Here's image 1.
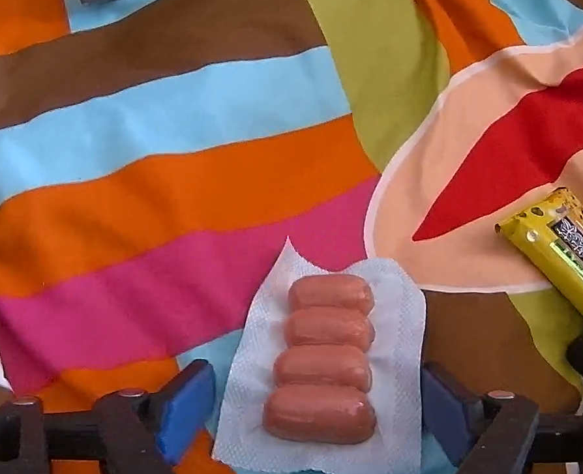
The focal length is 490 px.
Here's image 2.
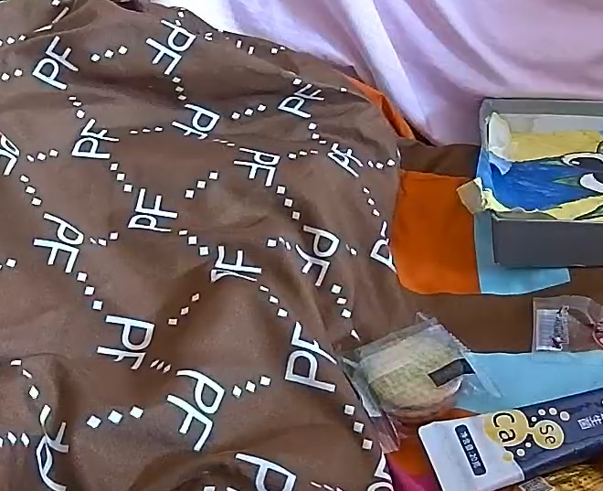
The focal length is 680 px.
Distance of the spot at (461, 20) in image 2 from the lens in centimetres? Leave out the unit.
61.6

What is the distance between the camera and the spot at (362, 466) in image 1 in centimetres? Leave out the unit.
13.5

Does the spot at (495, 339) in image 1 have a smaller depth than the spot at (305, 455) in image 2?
Yes.

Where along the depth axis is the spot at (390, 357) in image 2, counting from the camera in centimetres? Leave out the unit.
34.6

